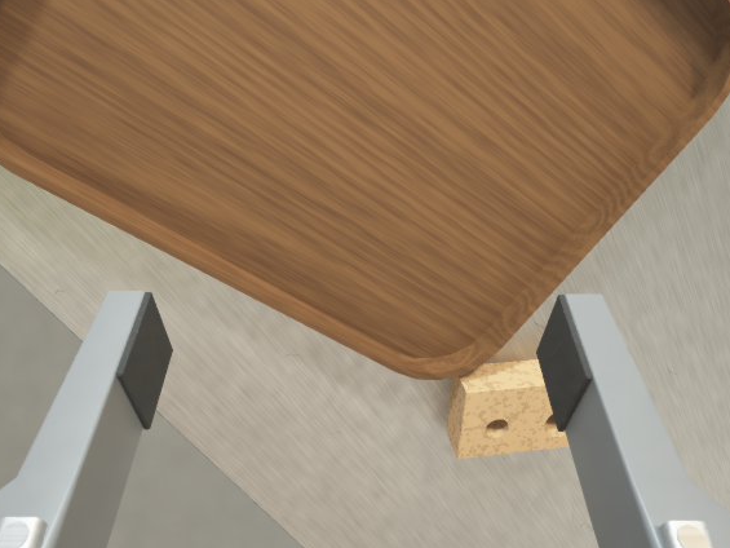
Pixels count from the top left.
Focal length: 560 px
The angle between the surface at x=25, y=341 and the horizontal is 0 degrees.
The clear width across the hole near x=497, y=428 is 0.013 metres.
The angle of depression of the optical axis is 60 degrees.
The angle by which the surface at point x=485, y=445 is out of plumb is 90 degrees.
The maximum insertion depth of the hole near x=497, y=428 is 0.009 metres.
